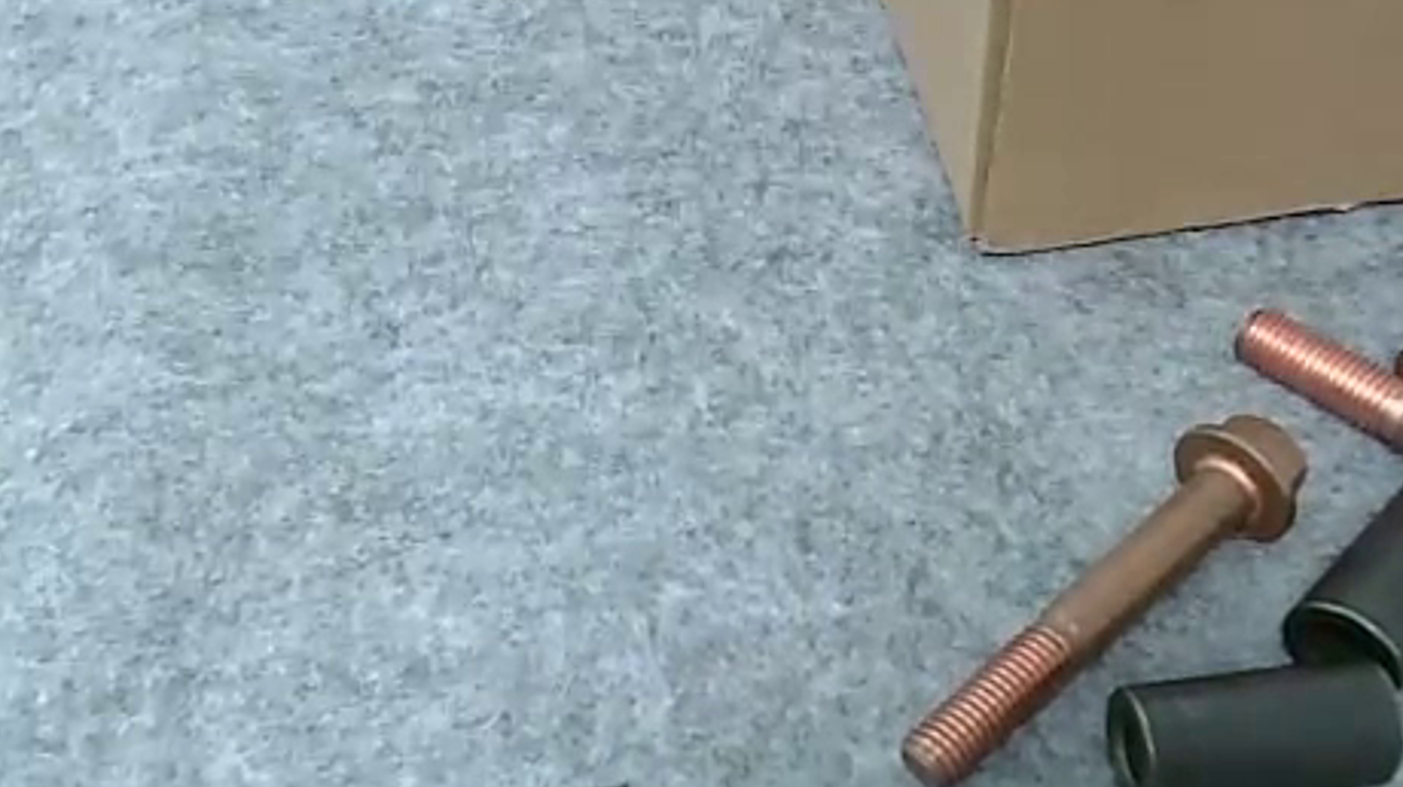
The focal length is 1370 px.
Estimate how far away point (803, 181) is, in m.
0.258
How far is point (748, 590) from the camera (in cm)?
21.1
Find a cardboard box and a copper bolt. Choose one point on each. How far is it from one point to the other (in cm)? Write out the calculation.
Cardboard box: pixel (1151, 47), depth ≈ 21.0 cm
Copper bolt: pixel (1239, 471), depth ≈ 20.3 cm
Gap across the image ≈ 6.6 cm
Depth gap = 21.0 − 20.3 = 0.7 cm
Straight-line distance = √(gap across the image² + depth gap²) = √(6.6² + 0.7²) = 6.6 cm
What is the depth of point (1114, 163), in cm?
23.0
